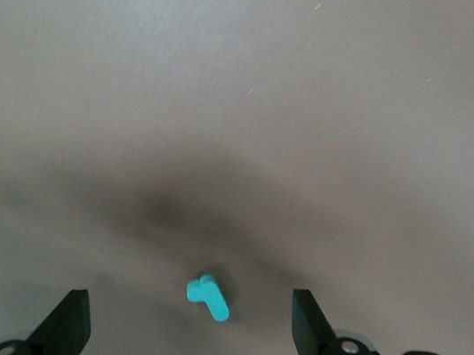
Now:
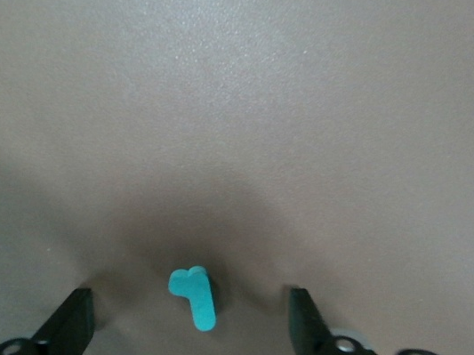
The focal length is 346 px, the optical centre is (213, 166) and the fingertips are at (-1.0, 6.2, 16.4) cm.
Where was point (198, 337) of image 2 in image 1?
[216, 327]
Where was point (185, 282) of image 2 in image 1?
[199, 291]
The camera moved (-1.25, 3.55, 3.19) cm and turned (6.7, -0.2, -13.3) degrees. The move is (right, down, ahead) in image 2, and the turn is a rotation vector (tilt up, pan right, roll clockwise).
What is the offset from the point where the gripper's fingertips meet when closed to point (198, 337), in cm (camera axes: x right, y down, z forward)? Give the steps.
Same point in image 1: (216, 327)
Lens distortion: small
Corrected for the turn = (216, 327) rotated by (-6.7, 0.2, 13.3) degrees = (173, 375)
Disparity in y = 375 - 337 = 38 px
Pixels from centre = 375 - 166 = 209 px
Depth = (focal length * move down - pixels from centre * move ahead) / disparity = (346 * 3.55 - 209 * 3.19) / 38 = (1228.3 - 666.71) / 38 = 561.59 / 38 = 14.8 cm
Right of the camera = (x - centre x) * depth / focal length = (198 - 213) * 14.8 / 346 = -0.6 cm
Down from the camera = (y - centre y) * depth / focal length = (337 - 166) * 14.8 / 346 = 7.3 cm
From the fingertips = (right, down, depth) - fingertips = (-0.6, 7.3, 14.8) - (-1.0, 6.2, 16.4) = (0.4, 1.1, -1.6) cm
Is that point where the fingertips would close? maybe
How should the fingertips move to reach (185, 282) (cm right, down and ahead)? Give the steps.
Same point in image 1: (199, 291)
Lens distortion: small
Corrected for the turn = (199, 291) rotated by (-6.7, 0.2, 13.3) degrees = (165, 332)
Disparity in y = 332 - 282 = 50 px
Pixels from centre = 332 - 166 = 166 px
Depth = (focal length * move down - pixels from centre * move ahead) / disparity = (346 * 3.55 - 166 * 3.19) / 50 = (1228.3 - 529.54) / 50 = 698.76 / 50 = 14.0 cm
Right of the camera = (x - centre x) * depth / focal length = (185 - 213) * 14.0 / 346 = -1.1 cm
Down from the camera = (y - centre y) * depth / focal length = (282 - 166) * 14.0 / 346 = 4.7 cm
From the fingertips = (right, down, depth) - fingertips = (-1.1, 4.7, 14.0) - (-1.0, 6.2, 16.4) = (-0.1, -1.5, -2.4) cm
Is that point where the fingertips would close? maybe
